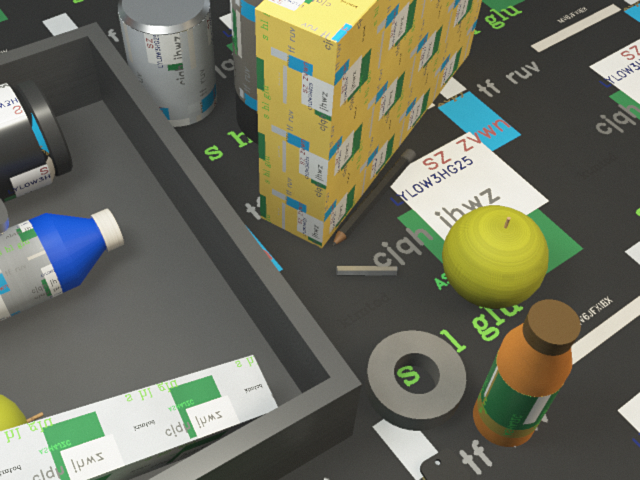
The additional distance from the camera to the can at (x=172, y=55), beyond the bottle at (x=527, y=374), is 17 cm.
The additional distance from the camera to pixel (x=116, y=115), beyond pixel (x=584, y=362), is 12 cm.
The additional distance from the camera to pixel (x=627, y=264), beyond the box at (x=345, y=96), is 11 cm.
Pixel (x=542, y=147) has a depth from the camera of 72 cm.
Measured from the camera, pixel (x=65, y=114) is 72 cm away.
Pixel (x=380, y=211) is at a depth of 67 cm.
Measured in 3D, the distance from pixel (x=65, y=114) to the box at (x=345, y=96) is 31 cm.
